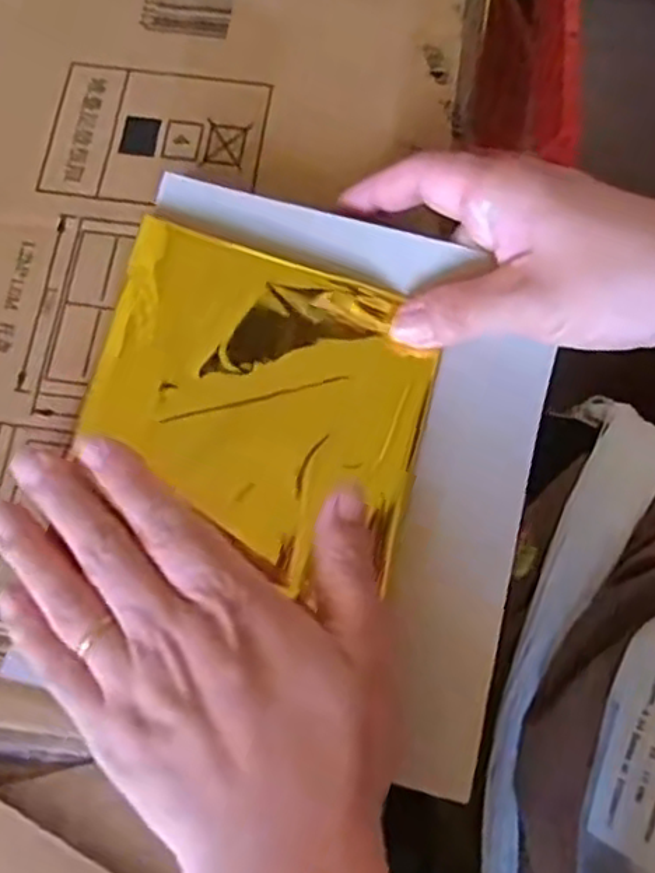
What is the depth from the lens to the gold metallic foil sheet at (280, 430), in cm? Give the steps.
Edge pixels: (92, 375), (411, 475)
Actual size across the line of sight ≈ 12.4 cm
Size in the image = √((411 − 92)² + (475 − 375)²) = 334 px
Focal length ≈ 850 px
Distance = focal length × actual size / size in the image = 850 × 12.4 / 334 = 31.6 cm
